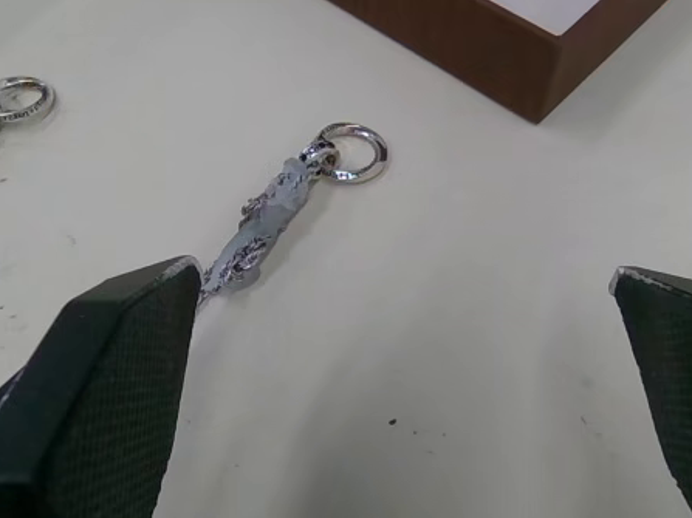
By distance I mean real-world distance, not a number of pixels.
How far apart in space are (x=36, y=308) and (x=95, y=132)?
2.13 inches

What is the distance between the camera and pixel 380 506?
116mm

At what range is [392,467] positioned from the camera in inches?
4.69

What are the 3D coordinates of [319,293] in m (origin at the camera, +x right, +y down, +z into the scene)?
(-0.006, 0.008, 0.140)

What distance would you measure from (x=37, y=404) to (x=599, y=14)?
146 millimetres

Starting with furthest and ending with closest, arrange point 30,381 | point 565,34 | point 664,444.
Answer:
point 565,34 → point 664,444 → point 30,381

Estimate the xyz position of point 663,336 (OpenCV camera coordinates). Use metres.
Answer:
(0.046, 0.011, 0.087)

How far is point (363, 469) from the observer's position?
0.392ft

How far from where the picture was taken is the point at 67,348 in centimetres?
6.8

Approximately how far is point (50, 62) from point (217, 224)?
0.282 ft

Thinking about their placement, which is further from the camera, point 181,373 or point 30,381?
point 181,373

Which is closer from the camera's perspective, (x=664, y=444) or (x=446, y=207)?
(x=664, y=444)

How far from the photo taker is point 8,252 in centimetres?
15.0

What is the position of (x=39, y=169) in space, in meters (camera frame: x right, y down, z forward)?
(-0.082, -0.024, 0.163)

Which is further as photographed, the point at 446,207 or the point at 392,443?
the point at 446,207

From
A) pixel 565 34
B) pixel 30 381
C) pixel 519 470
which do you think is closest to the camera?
pixel 30 381

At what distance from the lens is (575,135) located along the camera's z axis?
158mm

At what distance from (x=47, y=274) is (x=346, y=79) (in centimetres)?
9.5

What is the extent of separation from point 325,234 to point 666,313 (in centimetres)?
8.1

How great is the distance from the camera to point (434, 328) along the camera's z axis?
13.3 centimetres

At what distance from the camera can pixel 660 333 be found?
0.09m

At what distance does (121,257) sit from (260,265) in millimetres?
34

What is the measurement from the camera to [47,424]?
0.06m
